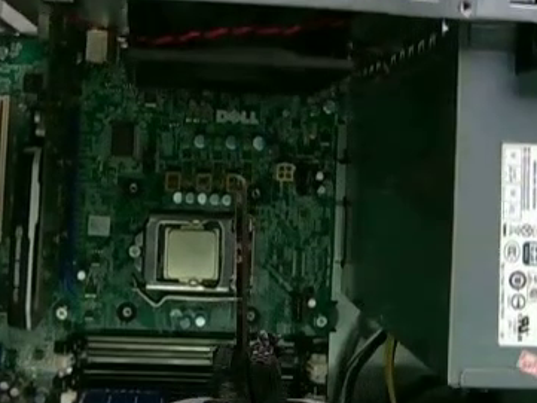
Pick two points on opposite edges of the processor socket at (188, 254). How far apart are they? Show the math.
Real span ≈ 4.6 cm
Edges: (188, 216), (188, 292)
Span in the image = 292 − 216 = 76 px
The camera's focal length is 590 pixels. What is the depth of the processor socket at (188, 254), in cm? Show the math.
Distance = focal length × real span ÷ span in the image = 590 × 4.6 ÷ 76 = 35.7 cm
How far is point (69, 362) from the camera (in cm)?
34.6
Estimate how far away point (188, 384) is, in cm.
34.7
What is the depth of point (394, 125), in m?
0.295
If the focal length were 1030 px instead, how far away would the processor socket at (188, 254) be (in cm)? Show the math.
Distance = focal length × real span ÷ span in the image = 1030 × 4.6 ÷ 76 = 62.3 cm
